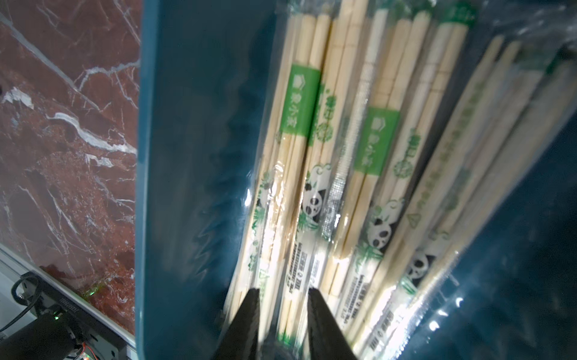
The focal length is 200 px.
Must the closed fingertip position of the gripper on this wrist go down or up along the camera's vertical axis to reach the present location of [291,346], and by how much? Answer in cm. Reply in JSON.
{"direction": "down", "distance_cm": 6.0}

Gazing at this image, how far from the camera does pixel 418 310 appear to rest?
0.345ft

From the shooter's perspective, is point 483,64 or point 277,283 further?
point 277,283

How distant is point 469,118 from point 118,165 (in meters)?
0.237

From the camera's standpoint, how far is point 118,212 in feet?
0.636

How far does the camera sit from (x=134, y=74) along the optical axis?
0.472 ft

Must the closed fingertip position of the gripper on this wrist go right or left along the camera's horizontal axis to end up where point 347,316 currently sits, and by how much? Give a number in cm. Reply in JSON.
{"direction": "right", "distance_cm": 3.7}

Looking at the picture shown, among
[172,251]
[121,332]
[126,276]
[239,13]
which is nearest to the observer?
[239,13]

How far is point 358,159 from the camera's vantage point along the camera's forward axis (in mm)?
94

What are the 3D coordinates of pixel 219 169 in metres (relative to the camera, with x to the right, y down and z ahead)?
(-0.034, -0.006, 0.109)

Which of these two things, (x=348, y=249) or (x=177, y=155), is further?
(x=348, y=249)

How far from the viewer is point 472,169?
0.274ft

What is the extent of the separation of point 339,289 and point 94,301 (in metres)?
0.330

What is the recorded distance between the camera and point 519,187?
84mm

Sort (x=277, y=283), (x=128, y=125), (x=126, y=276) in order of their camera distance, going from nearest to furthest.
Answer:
(x=277, y=283)
(x=128, y=125)
(x=126, y=276)

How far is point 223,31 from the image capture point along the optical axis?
0.074m

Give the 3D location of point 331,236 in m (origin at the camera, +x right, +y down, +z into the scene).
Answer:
(0.026, 0.028, 0.108)

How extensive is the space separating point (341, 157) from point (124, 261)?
24.6cm

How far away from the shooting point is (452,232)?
9.1 centimetres

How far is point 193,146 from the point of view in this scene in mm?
85

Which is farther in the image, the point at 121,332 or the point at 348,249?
the point at 121,332

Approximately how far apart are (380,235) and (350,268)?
2.4cm

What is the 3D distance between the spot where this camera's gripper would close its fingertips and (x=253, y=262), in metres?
0.040

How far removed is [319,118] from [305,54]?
2.5 cm

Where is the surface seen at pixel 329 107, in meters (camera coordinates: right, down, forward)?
(0.020, -0.030, 0.088)

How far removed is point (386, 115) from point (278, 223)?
7.2 centimetres

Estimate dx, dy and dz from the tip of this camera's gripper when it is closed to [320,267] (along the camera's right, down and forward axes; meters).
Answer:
(0.021, -0.005, 0.019)
